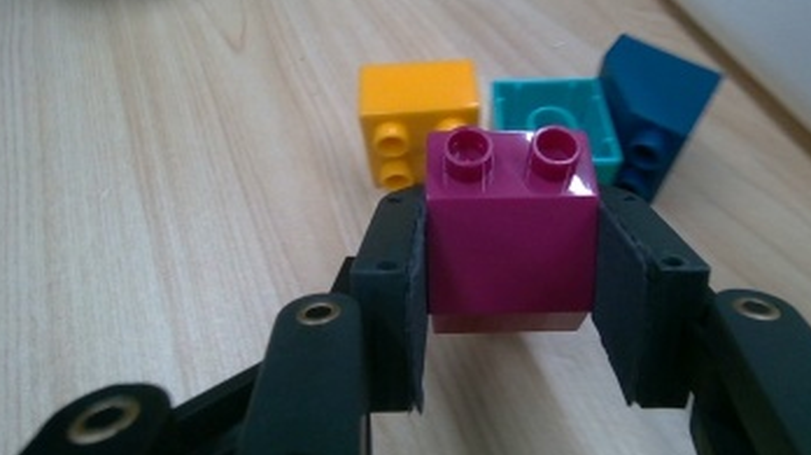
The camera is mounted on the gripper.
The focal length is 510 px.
> For the dark blue block @ column 658, row 101 to have a smaller x coordinate than the magenta block @ column 509, row 227, which way must the x-axis increase across the image: right or left?
(A) right
(B) left
(B)
> If a robot told to pick up whichever of the dark blue block @ column 658, row 101 or the magenta block @ column 509, row 227 is on the right grabbed the wrong one, which did it grab?
(A) the magenta block
(B) the dark blue block
(A)
> If someone denied that the magenta block @ column 509, row 227 is nearer the camera than the dark blue block @ column 658, row 101, would they be right or wrong?
(A) wrong
(B) right
(A)
> Suppose a person claims the magenta block @ column 509, row 227 is farther from the lens than the orange block @ column 418, row 120. Is that person right or wrong?
(A) right
(B) wrong
(B)
